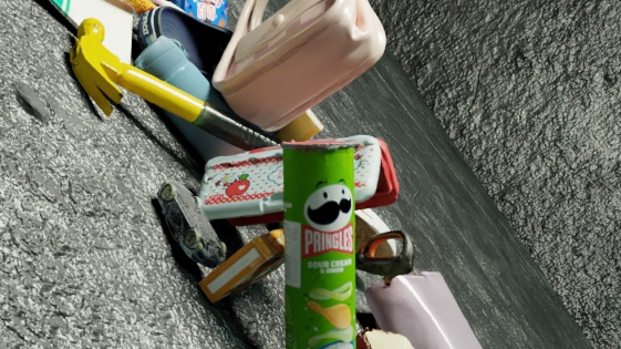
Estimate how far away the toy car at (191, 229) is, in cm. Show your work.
Edges: (162, 183), (214, 266)
Real size across the view: about 9.5 cm
Size in pixels = sqrt((214 - 162)^2 + (266 - 183)^2) = 98 px
Focal length: about 1020 px
Depth = focal length * real size / size in pixels = 1020 * 9.5 / 98 = 98.9 cm
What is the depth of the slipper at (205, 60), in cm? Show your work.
Edges: (136, 27), (260, 129)
Real size across the view: about 20.3 cm
Size in pixels = sqrt((260 - 136)^2 + (129 - 27)^2) = 161 px
Depth = focal length * real size / size in pixels = 1020 * 20.3 / 161 = 128.6 cm
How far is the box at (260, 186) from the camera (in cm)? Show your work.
Edges: (196, 195), (394, 167)
Real size across the view: about 20.6 cm
Size in pixels = sqrt((394 - 196)^2 + (195 - 167)^2) = 200 px
Depth = focal length * real size / size in pixels = 1020 * 20.6 / 200 = 105.1 cm
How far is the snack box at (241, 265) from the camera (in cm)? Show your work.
Edges: (203, 293), (284, 240)
Real size across the view: about 9.7 cm
Size in pixels = sqrt((284 - 203)^2 + (293 - 240)^2) = 97 px
Depth = focal length * real size / size in pixels = 1020 * 9.7 / 97 = 102.0 cm
